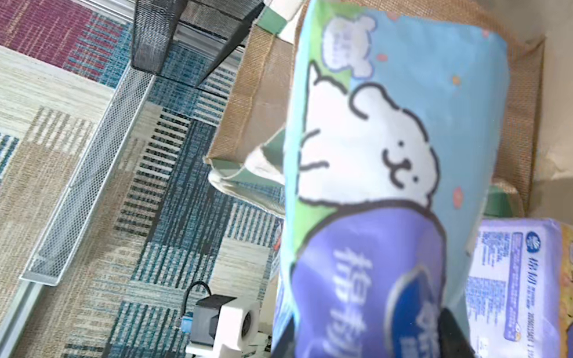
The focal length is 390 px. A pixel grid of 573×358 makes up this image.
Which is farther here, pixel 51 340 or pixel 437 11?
pixel 51 340

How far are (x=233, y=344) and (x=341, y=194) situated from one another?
1.027 ft

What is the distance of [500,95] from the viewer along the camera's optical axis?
75 millimetres

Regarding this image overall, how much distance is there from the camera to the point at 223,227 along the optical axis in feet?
3.089

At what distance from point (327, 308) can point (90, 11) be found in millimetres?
975

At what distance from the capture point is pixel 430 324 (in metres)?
0.072

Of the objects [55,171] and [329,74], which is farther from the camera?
[55,171]

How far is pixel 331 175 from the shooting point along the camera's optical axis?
7.3 centimetres

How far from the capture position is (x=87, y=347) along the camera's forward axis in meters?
0.850

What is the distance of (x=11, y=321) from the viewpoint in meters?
0.796

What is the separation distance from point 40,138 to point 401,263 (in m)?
0.906

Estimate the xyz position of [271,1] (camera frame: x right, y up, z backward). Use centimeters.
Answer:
(-1.6, 19.3, -44.7)

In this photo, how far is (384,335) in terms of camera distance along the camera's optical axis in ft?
0.230

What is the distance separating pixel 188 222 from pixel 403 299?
877 mm

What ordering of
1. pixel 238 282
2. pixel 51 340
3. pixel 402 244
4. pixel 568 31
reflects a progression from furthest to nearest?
pixel 238 282 → pixel 51 340 → pixel 568 31 → pixel 402 244

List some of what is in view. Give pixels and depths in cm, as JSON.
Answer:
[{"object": "light blue tissue pack", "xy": [394, 139], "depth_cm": 7.2}]

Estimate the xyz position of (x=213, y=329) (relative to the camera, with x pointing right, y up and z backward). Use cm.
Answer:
(-5.4, -11.4, -37.2)

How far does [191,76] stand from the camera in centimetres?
93.9
